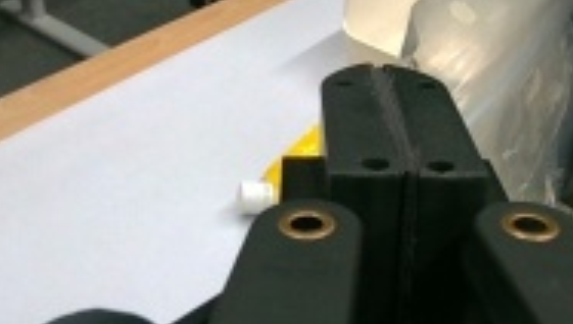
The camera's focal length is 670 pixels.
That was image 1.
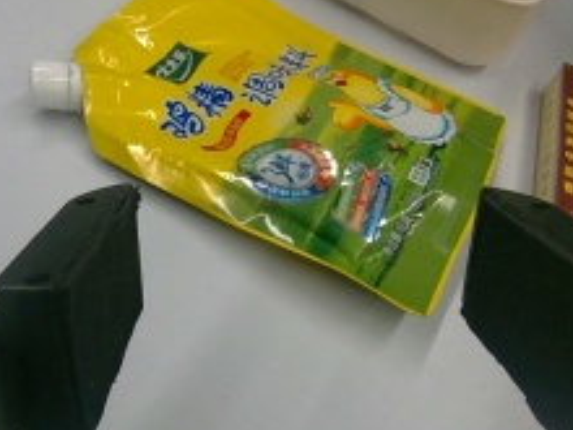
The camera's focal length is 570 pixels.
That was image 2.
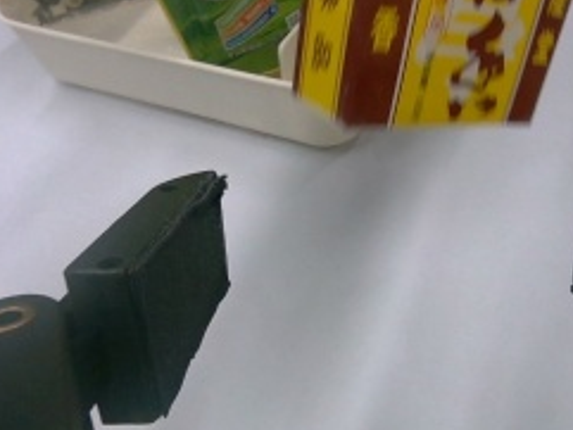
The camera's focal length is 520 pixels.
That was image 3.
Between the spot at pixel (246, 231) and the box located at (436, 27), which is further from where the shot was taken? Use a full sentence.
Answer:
Out of the box located at (436, 27) and the spot at pixel (246, 231), the one further from the camera is the spot at pixel (246, 231).
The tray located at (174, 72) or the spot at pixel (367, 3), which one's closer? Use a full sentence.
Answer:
Between the tray located at (174, 72) and the spot at pixel (367, 3), the nearer to the camera turns out to be the spot at pixel (367, 3).
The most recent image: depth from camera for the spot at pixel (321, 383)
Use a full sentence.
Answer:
The z-distance from the camera to the spot at pixel (321, 383) is 20.6 cm.
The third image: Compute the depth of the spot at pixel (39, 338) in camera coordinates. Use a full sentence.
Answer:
The spot at pixel (39, 338) lies at roughly 7.3 cm from the camera.
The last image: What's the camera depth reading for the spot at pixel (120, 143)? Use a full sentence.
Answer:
Seen from the camera, the spot at pixel (120, 143) lies at a depth of 31.3 cm.
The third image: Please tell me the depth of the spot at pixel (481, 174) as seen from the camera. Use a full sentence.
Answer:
The spot at pixel (481, 174) is at a depth of 25.7 cm.
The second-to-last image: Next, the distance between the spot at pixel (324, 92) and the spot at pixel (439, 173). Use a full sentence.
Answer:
The spot at pixel (324, 92) and the spot at pixel (439, 173) are 6.9 cm apart.
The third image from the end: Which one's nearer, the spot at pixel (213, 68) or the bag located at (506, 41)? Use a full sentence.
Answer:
Comparing the spot at pixel (213, 68) and the bag located at (506, 41), the smaller distance from the camera belongs to the bag located at (506, 41).
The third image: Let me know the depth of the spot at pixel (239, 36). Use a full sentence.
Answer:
The spot at pixel (239, 36) sits 26.9 cm from the camera.
